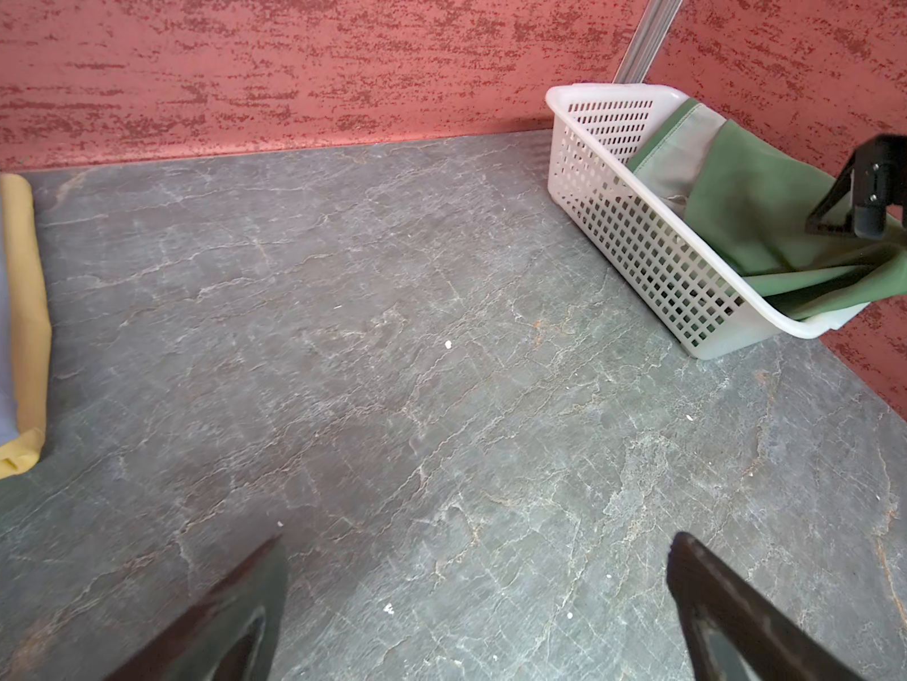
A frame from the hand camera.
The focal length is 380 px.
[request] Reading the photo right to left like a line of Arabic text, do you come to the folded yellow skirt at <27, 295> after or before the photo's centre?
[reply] After.
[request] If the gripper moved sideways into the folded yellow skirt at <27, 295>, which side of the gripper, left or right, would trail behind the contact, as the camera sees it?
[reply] Right.
